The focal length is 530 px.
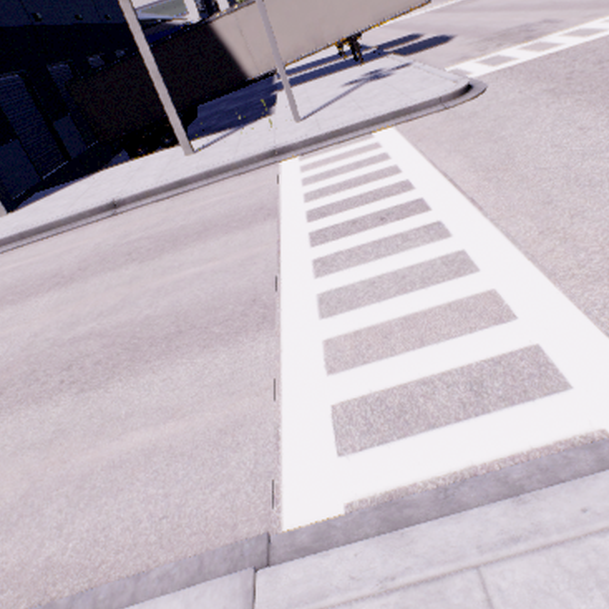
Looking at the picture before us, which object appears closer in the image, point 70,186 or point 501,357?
point 501,357

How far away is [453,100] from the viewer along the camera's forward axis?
1272 cm

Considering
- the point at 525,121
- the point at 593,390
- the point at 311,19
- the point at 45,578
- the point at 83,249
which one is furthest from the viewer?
the point at 311,19

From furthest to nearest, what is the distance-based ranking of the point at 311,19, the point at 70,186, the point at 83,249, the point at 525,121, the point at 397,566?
the point at 311,19, the point at 70,186, the point at 83,249, the point at 525,121, the point at 397,566

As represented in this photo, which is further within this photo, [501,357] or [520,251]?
[520,251]

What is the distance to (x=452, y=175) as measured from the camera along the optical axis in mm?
8580

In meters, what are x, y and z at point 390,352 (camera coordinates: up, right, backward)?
(-0.45, 0.84, -5.06)

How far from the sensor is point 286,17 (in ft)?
69.8

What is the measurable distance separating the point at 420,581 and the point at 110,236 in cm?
1057

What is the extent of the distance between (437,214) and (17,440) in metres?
5.81

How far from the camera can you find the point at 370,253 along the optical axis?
705cm

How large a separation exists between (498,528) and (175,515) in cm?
246

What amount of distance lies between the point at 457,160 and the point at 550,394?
615cm

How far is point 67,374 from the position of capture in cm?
683

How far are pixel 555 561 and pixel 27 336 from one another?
7.87 meters

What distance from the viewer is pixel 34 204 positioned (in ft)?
54.3

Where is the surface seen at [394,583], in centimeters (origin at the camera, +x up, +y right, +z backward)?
(-148, 49, -287)

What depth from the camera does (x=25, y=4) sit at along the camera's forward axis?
21719 mm

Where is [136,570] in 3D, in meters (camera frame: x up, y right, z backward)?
(-1.85, -1.16, -3.90)

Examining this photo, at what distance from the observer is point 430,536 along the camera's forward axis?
9.91ft

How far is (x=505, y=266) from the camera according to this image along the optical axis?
5699 millimetres

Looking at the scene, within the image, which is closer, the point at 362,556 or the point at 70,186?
the point at 362,556

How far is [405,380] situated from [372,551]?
71.6 inches
